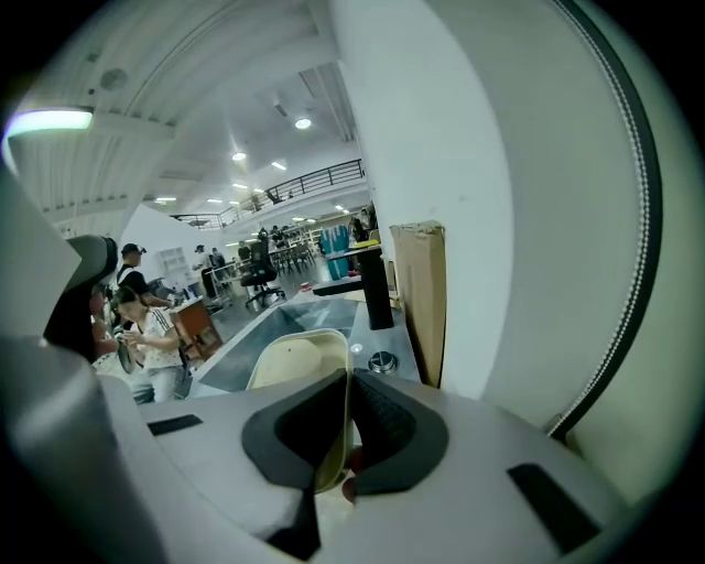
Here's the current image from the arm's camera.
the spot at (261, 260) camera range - 243.9 centimeters.
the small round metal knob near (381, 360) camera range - 26.1 centimeters.
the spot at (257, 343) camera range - 48.9 centimeters.
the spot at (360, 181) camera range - 555.8 centimeters.
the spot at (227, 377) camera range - 34.8 centimeters.
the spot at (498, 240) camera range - 7.5 centimeters.
